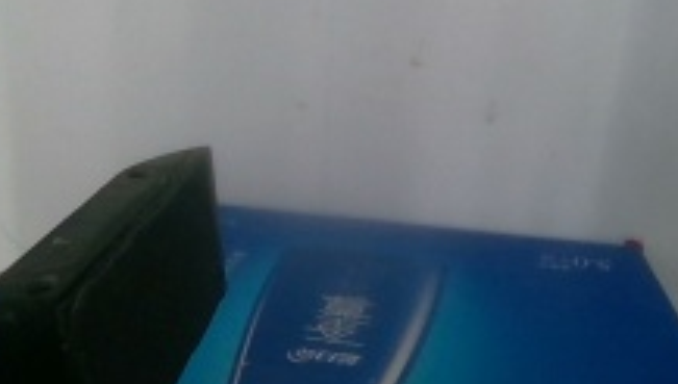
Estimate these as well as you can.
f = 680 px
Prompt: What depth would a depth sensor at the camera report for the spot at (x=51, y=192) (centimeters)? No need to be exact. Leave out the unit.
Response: 36

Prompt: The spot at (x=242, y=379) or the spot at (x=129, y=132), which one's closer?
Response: spot at (x=242, y=379)

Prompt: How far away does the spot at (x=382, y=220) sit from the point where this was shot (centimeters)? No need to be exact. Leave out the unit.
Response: 33

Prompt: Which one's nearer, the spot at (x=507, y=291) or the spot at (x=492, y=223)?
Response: spot at (x=507, y=291)

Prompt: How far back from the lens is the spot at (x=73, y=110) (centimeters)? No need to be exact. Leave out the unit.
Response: 35

